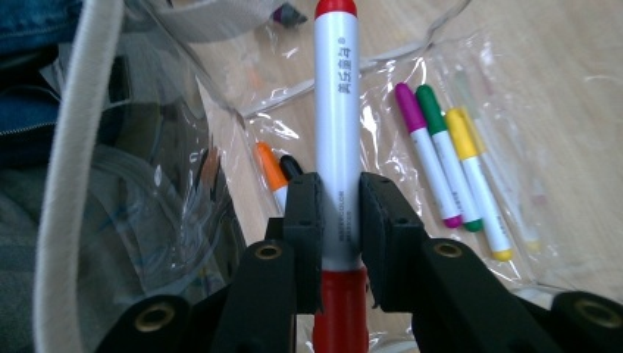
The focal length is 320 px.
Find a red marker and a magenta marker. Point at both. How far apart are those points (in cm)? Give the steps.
Red marker: at (340, 330), depth ~ 10.6 cm
Magenta marker: at (406, 99), depth ~ 28.2 cm
Difference in the image plane ~ 14.1 cm
Depth difference = 28.2 - 10.6 = 17.6 cm
Total distance = sqrt(difference in the image plane**2 + depth difference**2) = sqrt(14.1**2 + 17.6**2) = 22.6 cm
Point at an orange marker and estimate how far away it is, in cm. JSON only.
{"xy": [278, 181], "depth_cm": 27.7}
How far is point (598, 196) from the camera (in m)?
0.28
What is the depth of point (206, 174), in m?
0.31
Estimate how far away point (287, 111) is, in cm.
30.1
